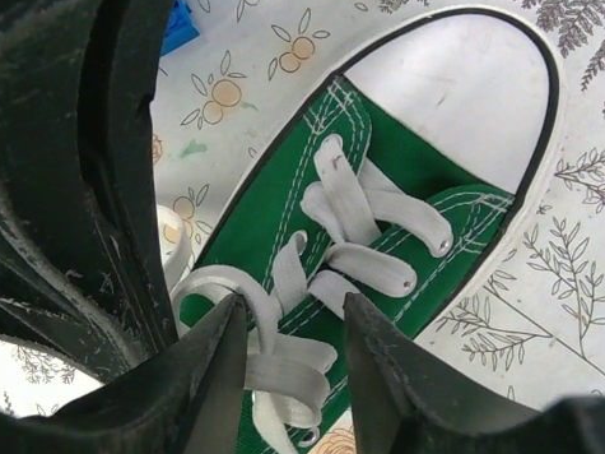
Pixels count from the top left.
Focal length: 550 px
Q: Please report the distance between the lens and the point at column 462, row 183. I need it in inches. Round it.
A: 7
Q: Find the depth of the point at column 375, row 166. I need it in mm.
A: 179
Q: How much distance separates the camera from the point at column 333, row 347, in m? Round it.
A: 0.16
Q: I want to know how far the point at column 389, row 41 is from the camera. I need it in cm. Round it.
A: 19
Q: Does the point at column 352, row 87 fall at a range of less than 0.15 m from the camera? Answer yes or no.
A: no
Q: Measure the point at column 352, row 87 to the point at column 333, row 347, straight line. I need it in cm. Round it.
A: 9
